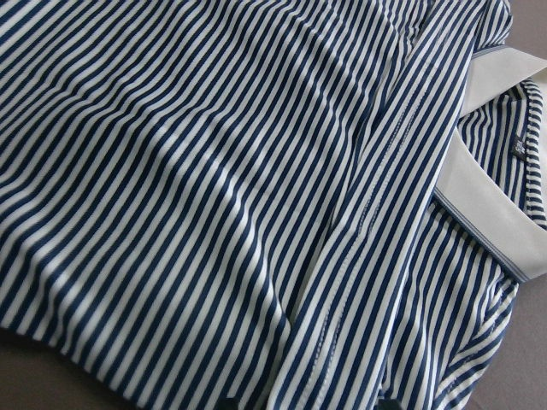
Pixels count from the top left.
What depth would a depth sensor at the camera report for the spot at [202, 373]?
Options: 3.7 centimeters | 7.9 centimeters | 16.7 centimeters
16.7 centimeters
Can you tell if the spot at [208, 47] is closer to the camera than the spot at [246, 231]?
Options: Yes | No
No
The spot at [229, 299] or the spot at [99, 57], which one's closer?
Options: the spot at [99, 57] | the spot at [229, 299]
the spot at [229, 299]
